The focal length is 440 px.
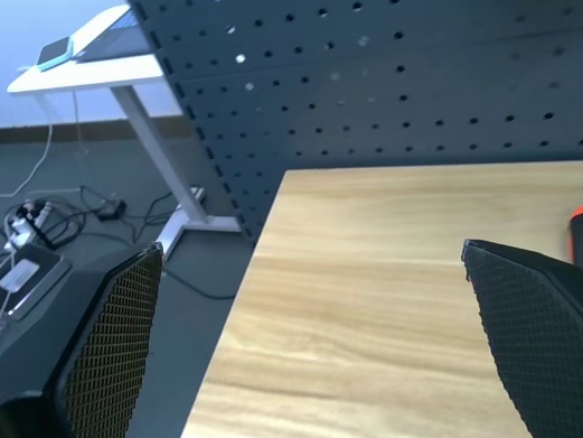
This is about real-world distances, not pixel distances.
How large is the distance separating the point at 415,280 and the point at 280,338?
0.096m

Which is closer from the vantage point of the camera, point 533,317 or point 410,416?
point 533,317

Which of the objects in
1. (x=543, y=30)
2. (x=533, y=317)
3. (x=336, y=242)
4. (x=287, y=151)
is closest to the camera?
(x=533, y=317)

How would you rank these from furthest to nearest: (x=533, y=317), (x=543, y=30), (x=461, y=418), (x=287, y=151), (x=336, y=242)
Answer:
(x=287, y=151) > (x=336, y=242) > (x=543, y=30) > (x=461, y=418) > (x=533, y=317)

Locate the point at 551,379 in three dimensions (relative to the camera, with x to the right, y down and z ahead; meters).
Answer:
(0.043, 0.027, 0.074)

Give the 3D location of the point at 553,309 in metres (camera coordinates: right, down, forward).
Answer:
(0.043, 0.015, 0.073)

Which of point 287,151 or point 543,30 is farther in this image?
point 287,151

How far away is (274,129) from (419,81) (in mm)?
126

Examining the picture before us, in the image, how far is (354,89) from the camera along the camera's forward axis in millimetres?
330

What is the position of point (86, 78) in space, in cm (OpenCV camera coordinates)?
(-38.6, -26.5, 81.4)

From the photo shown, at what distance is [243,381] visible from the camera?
0.270 metres

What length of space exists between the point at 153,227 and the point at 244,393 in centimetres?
124.3

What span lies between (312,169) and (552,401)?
329 mm

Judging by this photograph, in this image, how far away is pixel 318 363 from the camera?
0.266 meters

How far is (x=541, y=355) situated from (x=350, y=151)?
1.018ft

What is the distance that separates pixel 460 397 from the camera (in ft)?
0.759

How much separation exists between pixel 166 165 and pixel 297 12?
911 mm

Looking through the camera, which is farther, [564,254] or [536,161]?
[536,161]

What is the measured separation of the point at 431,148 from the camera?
1.154 feet

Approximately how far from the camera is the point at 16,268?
4.571ft

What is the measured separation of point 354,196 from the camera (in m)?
0.356

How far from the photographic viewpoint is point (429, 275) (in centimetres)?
29.0

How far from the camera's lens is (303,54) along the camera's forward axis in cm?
32.0
